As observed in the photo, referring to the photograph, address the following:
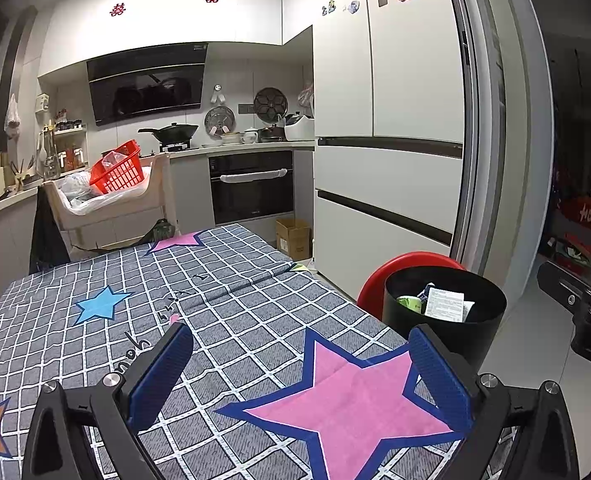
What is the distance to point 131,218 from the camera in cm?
135.7

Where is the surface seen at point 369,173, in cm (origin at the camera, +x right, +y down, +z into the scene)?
(29.8, -27.0, 99.1)

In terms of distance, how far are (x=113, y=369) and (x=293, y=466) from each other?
0.233 meters

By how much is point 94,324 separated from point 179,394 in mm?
214

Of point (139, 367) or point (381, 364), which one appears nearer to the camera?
point (139, 367)

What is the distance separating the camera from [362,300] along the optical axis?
578 millimetres

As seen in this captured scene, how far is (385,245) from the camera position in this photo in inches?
38.57

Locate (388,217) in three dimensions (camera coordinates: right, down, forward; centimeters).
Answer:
(35.5, -9.0, 94.7)

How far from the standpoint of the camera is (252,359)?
0.877 feet

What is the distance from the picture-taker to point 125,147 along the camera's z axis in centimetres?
68.5

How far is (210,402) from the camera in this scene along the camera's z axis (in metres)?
0.207

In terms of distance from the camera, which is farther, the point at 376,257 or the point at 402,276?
the point at 376,257

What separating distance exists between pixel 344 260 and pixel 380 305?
70.6cm

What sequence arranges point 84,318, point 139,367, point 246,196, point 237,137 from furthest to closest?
point 237,137, point 246,196, point 84,318, point 139,367

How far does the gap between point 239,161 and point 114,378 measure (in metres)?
1.662

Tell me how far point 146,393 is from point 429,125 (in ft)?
2.870

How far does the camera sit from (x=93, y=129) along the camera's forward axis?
4.619ft

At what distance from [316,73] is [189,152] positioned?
85.7cm

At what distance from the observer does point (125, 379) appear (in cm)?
6.3

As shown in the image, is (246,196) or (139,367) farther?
(246,196)

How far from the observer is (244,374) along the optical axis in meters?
0.246

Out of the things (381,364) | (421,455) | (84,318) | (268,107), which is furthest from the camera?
(268,107)

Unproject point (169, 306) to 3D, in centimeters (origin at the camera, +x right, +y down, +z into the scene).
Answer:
(-19.5, 10.1, 35.6)
